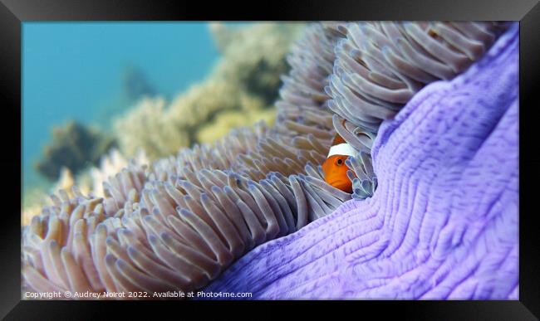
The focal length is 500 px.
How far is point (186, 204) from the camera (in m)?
0.31
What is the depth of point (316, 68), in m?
0.45
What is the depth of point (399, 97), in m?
0.27
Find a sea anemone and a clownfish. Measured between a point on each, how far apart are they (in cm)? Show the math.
Sea anemone: pixel (212, 192), depth ≈ 31.7 cm
Clownfish: pixel (338, 164), depth ≈ 33.3 cm
Gap across the image ≈ 8.4 cm
Depth gap = 33.3 − 31.7 = 1.6 cm
Total distance = √(gap across the image² + depth gap²) = √(8.4² + 1.6²) = 8.6 cm
